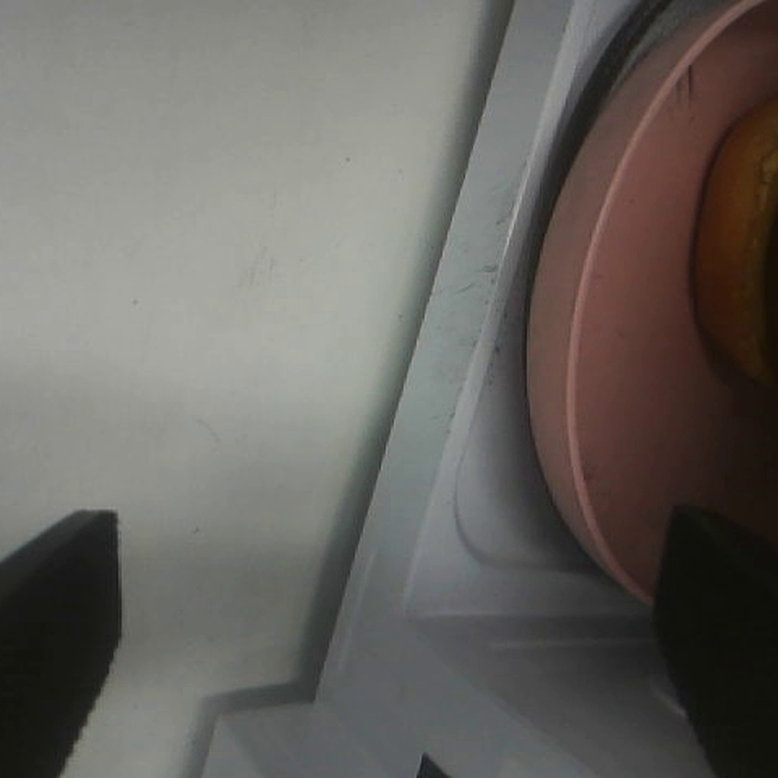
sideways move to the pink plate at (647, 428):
right by 9 cm
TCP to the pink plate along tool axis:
15 cm
